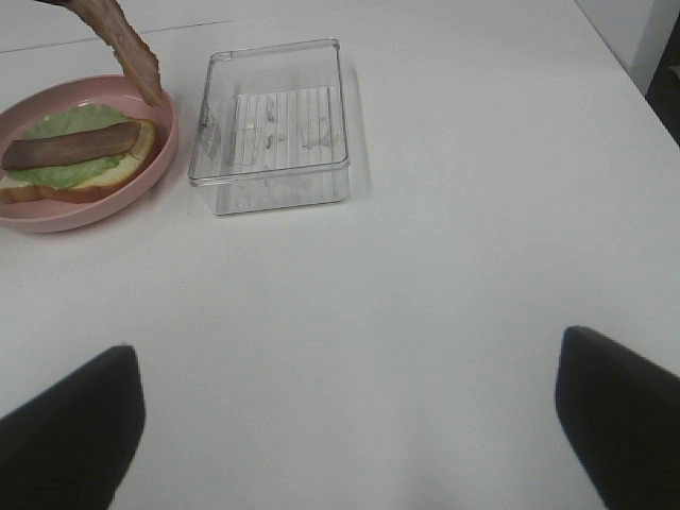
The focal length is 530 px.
What's the camera's distance to the spot at 500,135?
A. 19 inches B. 34 inches
Answer: A. 19 inches
What's the camera's distance to the spot at 206,369?
A. 22 inches B. 10 inches C. 34 inches D. 15 inches
Answer: D. 15 inches
What's the camera's distance to the spot at 672,91?
A. 21 inches B. 46 inches
Answer: A. 21 inches
What's the camera's distance to the spot at 626,50?
A. 14 inches B. 21 inches
Answer: B. 21 inches
